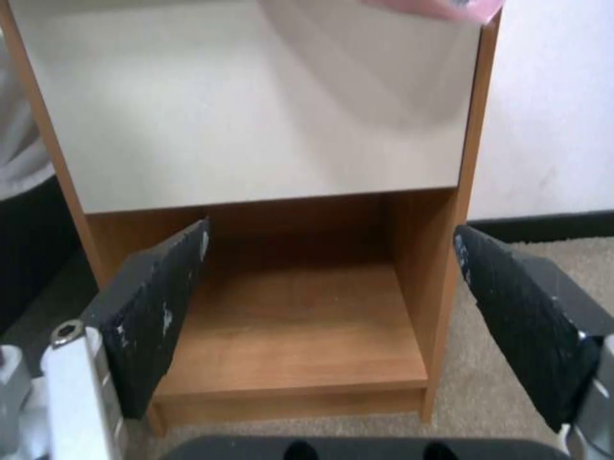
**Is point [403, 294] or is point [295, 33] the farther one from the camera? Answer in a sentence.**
Point [403, 294] is more distant.

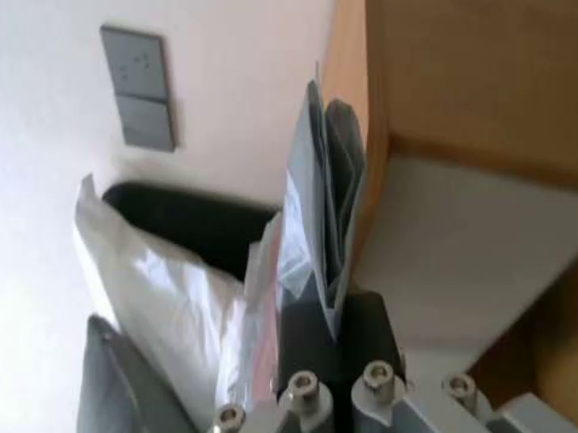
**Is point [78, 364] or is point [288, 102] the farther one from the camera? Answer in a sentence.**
Point [78, 364] is more distant.

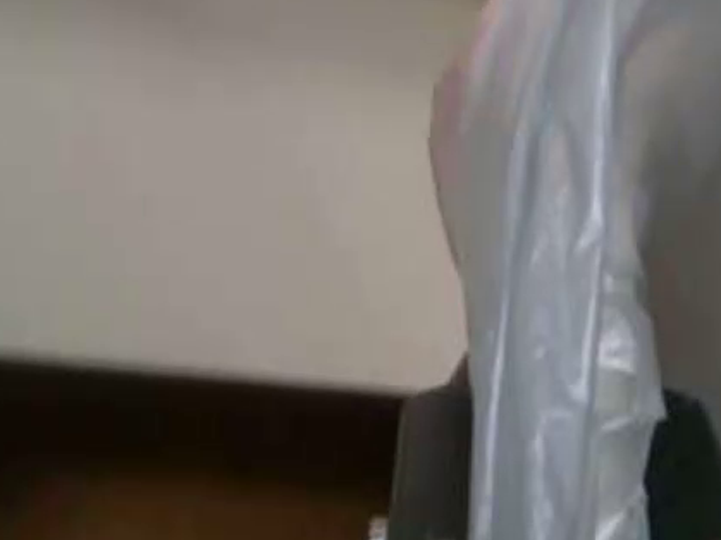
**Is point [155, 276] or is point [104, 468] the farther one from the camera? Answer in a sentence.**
Point [104, 468] is more distant.

